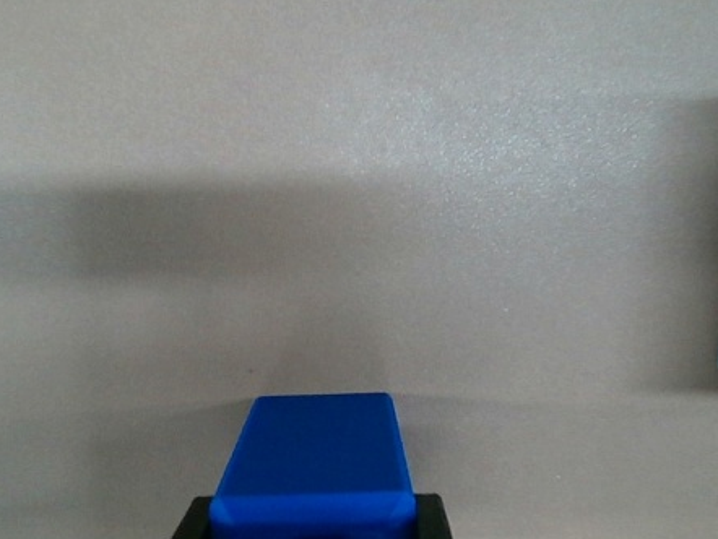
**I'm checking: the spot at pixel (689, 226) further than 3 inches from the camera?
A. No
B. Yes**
B.

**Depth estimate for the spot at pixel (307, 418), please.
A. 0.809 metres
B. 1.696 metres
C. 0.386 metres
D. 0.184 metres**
D.

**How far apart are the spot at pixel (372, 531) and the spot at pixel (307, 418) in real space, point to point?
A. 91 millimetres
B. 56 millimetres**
B.

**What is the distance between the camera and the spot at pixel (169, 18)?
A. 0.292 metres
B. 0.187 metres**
B.

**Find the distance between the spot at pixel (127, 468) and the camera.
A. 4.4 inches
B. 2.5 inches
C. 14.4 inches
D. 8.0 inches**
D.

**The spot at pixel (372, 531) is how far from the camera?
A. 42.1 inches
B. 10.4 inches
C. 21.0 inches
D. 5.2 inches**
D.

